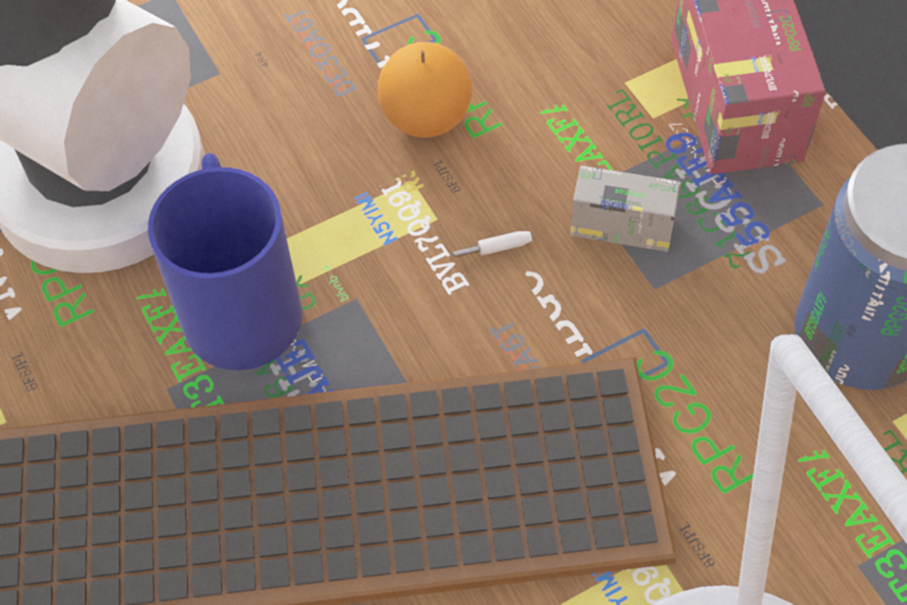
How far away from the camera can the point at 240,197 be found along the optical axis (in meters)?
0.867

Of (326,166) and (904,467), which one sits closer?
(904,467)

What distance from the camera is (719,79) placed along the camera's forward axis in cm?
91.5

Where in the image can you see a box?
(747, 80)

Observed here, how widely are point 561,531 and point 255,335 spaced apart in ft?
0.709

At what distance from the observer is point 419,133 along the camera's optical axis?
96.7cm

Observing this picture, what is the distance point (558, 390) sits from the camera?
872mm

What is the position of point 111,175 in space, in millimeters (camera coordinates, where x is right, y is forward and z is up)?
(-205, 870, 76)

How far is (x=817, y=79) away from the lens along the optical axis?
91.4 centimetres

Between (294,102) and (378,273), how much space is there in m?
0.154

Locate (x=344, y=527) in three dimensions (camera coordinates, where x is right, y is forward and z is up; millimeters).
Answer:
(-62, 830, -129)

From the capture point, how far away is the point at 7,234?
0.940 metres

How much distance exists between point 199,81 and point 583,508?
1.365ft

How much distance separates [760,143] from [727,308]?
4.52 inches

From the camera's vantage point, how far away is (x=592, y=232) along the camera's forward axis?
938 mm

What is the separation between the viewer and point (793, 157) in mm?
967

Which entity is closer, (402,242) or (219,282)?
(219,282)

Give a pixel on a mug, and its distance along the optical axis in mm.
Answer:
(221, 239), 906 mm

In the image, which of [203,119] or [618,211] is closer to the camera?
[618,211]
